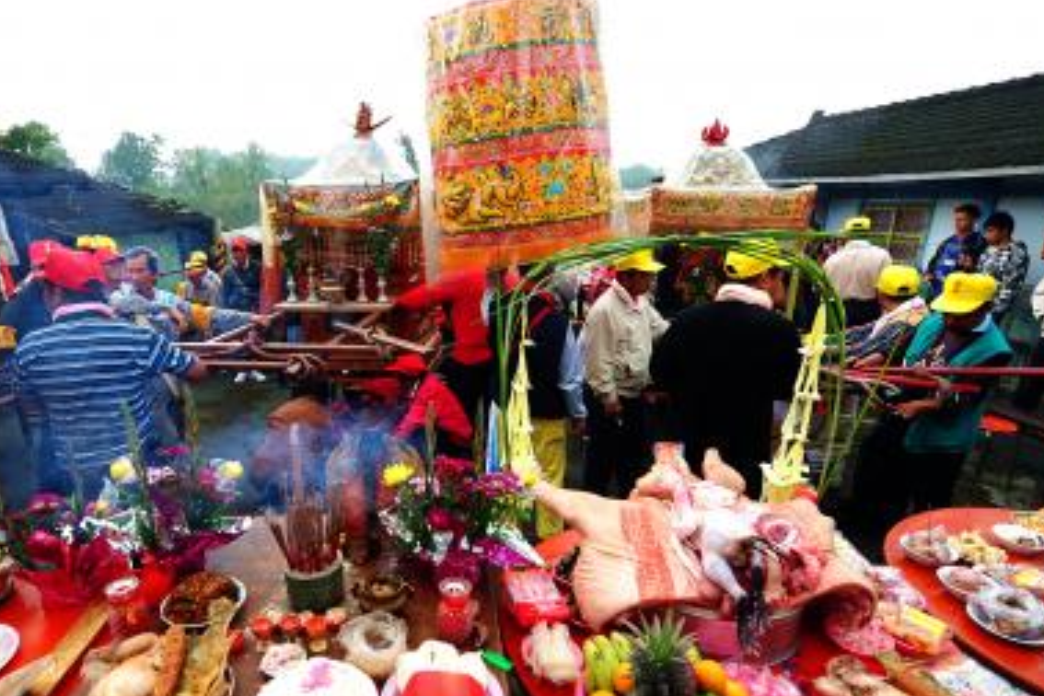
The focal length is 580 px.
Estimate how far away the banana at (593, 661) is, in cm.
220.1
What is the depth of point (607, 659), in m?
2.158
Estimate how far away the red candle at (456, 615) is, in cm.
233.6
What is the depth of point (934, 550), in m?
3.247
